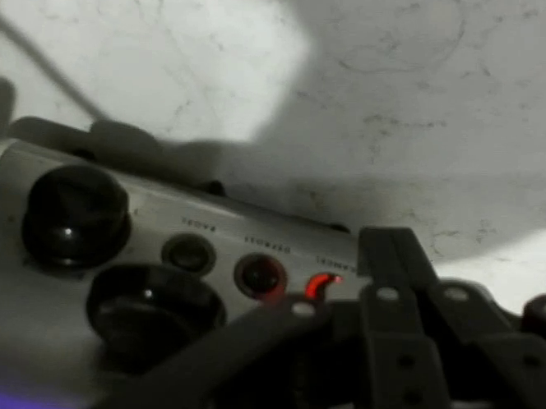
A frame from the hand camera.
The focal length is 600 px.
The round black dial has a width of 2.9 centimetres.
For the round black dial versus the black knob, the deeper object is the round black dial.
